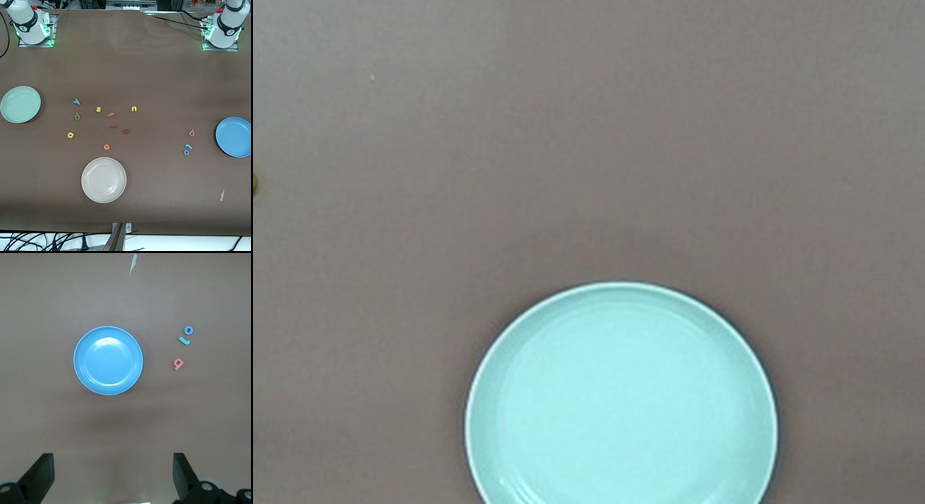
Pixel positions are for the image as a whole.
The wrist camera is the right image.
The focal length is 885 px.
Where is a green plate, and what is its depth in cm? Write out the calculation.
Location: (620, 432)
Opposite edges: (466, 432), (777, 432)
Apparent size = 777 - 466 = 311 px
True size ≈ 20.0 cm
Distance from the camera = focal length · true size / apparent size = 885 · 20.0 / 311 = 56.9 cm
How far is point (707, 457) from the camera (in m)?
0.58
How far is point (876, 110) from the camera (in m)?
0.55
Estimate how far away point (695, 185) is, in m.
0.56
